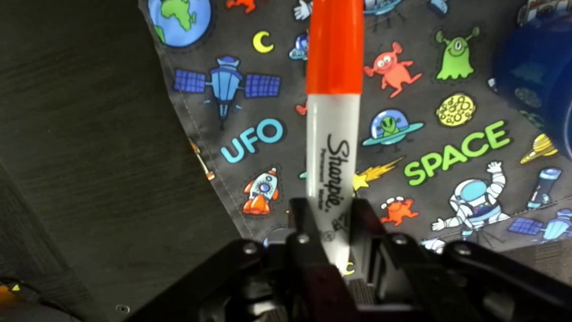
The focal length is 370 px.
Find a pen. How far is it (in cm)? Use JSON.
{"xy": [333, 128], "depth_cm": 15.3}
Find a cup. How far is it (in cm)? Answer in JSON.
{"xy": [531, 72], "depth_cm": 19.8}
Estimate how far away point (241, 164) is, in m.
0.27
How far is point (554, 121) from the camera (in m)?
0.18
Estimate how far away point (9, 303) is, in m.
1.45
